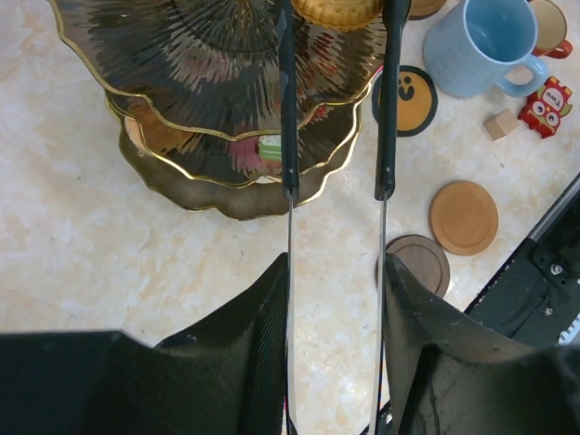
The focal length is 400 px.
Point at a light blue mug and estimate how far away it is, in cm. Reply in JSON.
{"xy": [492, 9], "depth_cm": 46.0}
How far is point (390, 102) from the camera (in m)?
0.144
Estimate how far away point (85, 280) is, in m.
0.390
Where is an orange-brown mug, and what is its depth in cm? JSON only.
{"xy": [552, 46], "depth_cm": 47.4}
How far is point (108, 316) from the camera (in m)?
0.392
